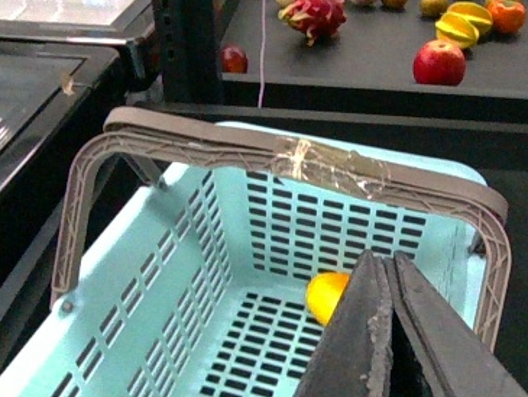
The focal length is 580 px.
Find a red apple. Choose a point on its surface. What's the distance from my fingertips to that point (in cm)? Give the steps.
Where the fingertips would meet: pixel (376, 265), depth ≈ 10.2 cm
Red apple: pixel (439, 64), depth ≈ 104.0 cm
Forward = object depth − fingertip depth = 104.0 − 10.2 = 93.8 cm
Right of the fingertips ≈ 20.7 cm
Down from the fingertips ≈ -19.0 cm
Straight-line distance = √(forward² + right² + down²) = √(93.8² + 20.7² + (-19.0)²) = 97.9 cm
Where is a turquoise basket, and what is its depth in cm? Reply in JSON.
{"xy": [155, 375], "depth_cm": 50.5}
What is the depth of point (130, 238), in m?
0.449
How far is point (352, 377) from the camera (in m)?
0.068
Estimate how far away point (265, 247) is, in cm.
64.0
